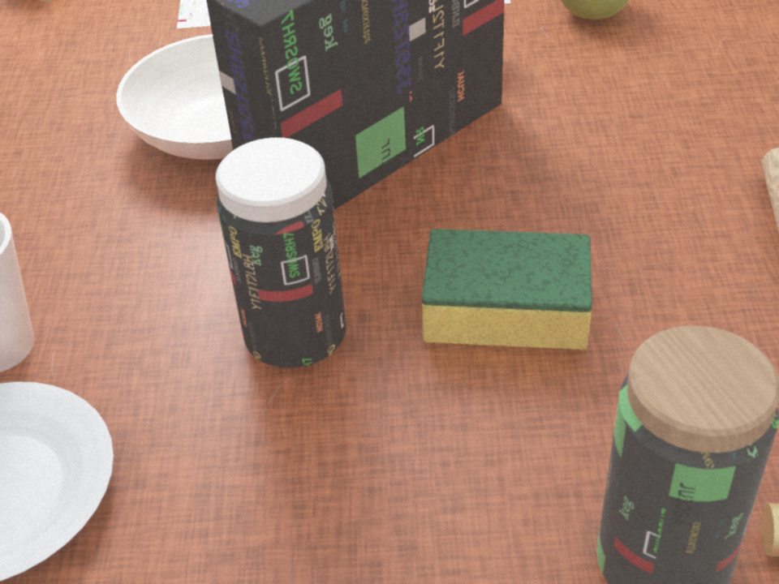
Camera-to-jar at (686, 457) range? A rough figure will do.
=> Roughly 466 mm.
Taking depth into account, what's the distance between the spot at (458, 53) and the sponge at (507, 289)? A rough figure will do.
=> Roughly 219 mm.
I wonder if the spot at (458, 53) is further away from the camera than the sponge at (507, 289).
=> Yes.
How far away does the spot at (346, 280) sit from the point where this was shot? A rough figure will do.
=> Roughly 741 mm.
How far back from the lens is the spot at (346, 267)? A rough figure will do.
=> Roughly 750 mm.
